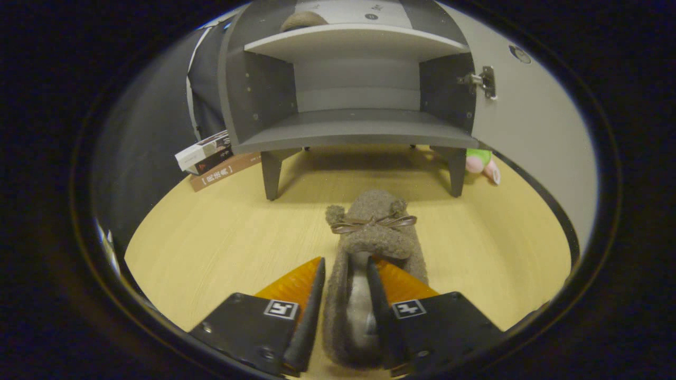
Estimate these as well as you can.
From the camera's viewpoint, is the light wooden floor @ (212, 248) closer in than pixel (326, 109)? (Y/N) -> Y
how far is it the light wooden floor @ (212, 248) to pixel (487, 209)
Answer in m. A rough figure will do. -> 0.47m
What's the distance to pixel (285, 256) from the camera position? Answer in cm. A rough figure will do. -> 19cm
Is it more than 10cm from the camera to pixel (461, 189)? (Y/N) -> Y
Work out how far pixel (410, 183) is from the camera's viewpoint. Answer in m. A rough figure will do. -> 0.30m
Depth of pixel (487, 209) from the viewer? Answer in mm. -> 218mm
